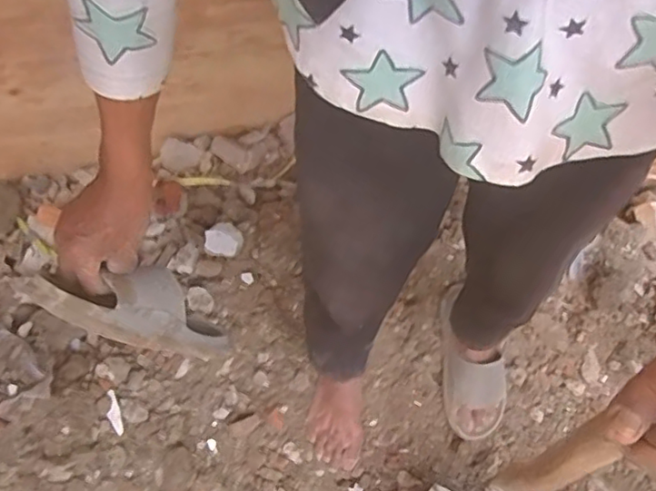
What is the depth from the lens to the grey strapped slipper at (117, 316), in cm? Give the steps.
Opposite edges: (25, 296), (226, 336)
Physical span across the line of sight ≈ 21.2 cm
Span in pixels = √((226 - 25)² + (336 - 296)²) = 205 px
Focal length ≈ 600 px
Depth = focal length × physical span / span in pixels = 600 × 21.2 / 205 = 62.0 cm
